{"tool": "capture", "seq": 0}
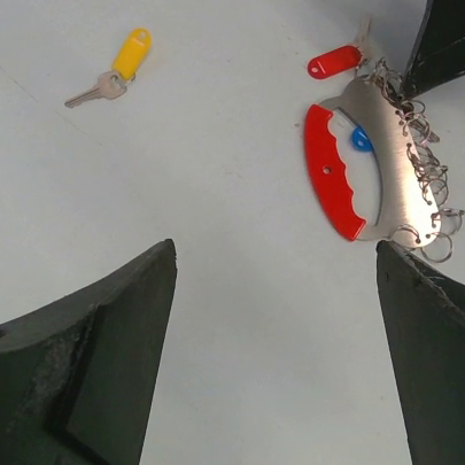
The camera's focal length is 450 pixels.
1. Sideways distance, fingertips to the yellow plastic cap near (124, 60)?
13 centimetres left
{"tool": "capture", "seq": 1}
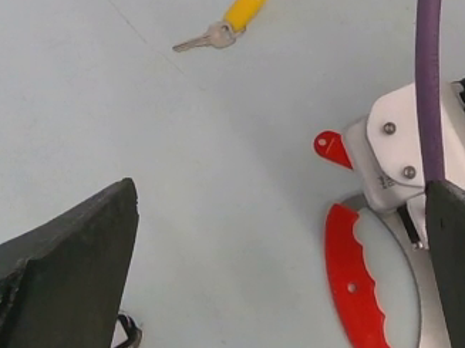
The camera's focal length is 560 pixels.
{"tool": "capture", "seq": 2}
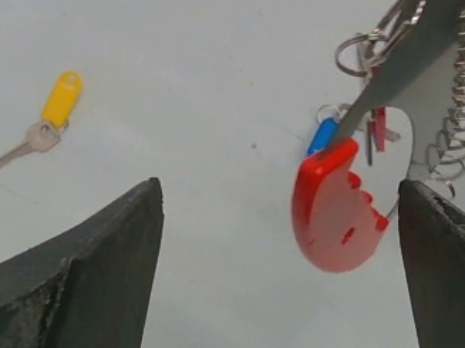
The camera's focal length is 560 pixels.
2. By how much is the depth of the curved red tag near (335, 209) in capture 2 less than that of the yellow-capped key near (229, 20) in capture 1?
31 centimetres
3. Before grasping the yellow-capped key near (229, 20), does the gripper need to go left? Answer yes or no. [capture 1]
yes
